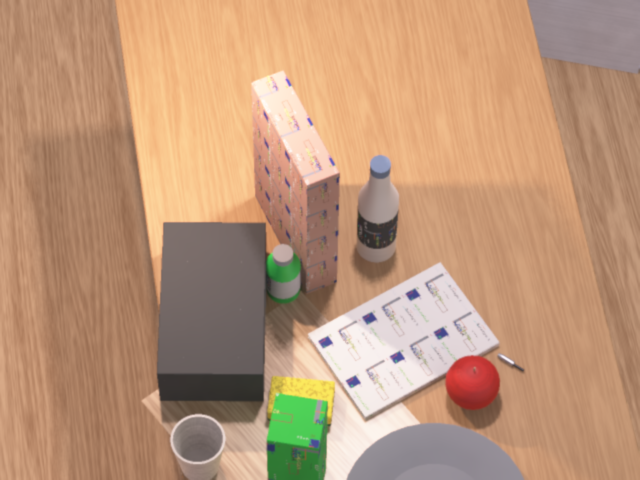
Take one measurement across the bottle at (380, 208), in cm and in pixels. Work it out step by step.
Physical size ≈ 5.8 cm
Endpoints: (358, 207), (398, 209)
Apparent size = sqrt((398 - 358)^2 + (209 - 207)^2) = 40 px
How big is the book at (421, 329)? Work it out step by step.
Physical size ≈ 23.4 cm
Endpoints: (336, 377), (469, 303)
Apparent size = sqrt((469 - 336)^2 + (377 - 303)^2) = 152 px
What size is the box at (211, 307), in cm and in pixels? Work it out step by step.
Physical size ≈ 26.6 cm
Endpoints: (210, 400), (213, 222)
Apparent size = sqrt((213 - 210)^2 + (400 - 222)^2) = 178 px
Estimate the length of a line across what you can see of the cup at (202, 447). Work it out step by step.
Physical size ≈ 7.3 cm
Endpoints: (172, 447), (223, 447)
Apparent size = 223 - 172 = 51 px
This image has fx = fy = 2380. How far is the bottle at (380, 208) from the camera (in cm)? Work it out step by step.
Distance from the camera = focal length * physical size / apparent size = 2380 * 5.8 / 40 = 345.1 cm
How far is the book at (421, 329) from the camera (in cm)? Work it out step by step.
Distance from the camera = focal length * physical size / apparent size = 2380 * 23.4 / 152 = 366.4 cm
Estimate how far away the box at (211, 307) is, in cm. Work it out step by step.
Distance from the camera = focal length * physical size / apparent size = 2380 * 26.6 / 178 = 355.7 cm
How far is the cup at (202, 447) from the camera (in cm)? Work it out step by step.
Distance from the camera = focal length * physical size / apparent size = 2380 * 7.3 / 51 = 340.7 cm
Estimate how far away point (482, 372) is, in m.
3.41
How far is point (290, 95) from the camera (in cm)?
335.7
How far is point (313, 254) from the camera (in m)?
3.46
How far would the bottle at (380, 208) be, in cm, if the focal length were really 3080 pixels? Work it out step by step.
Distance from the camera = focal length * physical size / apparent size = 3080 * 5.8 / 40 = 446.6 cm
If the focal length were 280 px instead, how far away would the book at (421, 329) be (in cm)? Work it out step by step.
Distance from the camera = focal length * physical size / apparent size = 280 * 23.4 / 152 = 43.1 cm
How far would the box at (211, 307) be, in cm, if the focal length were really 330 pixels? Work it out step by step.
Distance from the camera = focal length * physical size / apparent size = 330 * 26.6 / 178 = 49.3 cm
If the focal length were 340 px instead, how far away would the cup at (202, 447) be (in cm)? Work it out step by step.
Distance from the camera = focal length * physical size / apparent size = 340 * 7.3 / 51 = 48.7 cm
